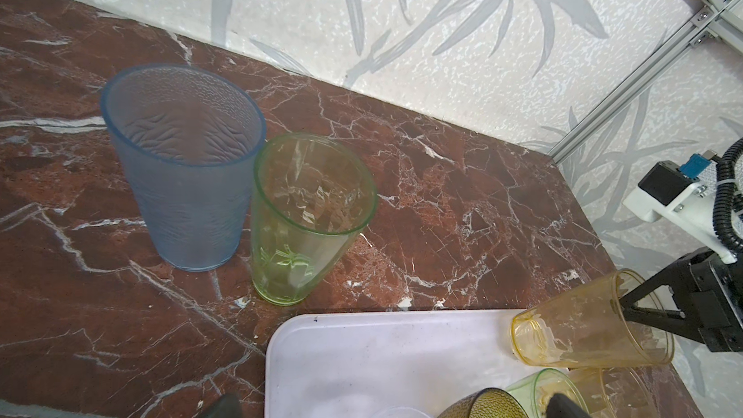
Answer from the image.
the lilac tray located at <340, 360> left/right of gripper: left
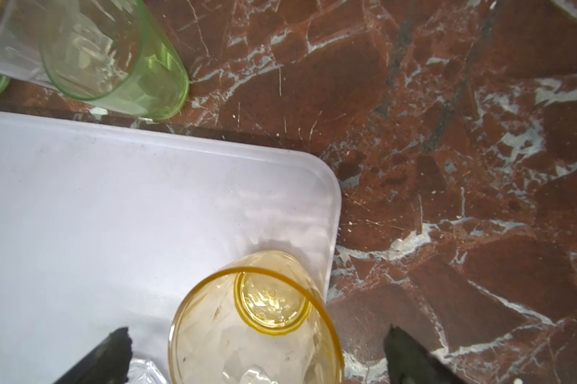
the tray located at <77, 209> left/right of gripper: left
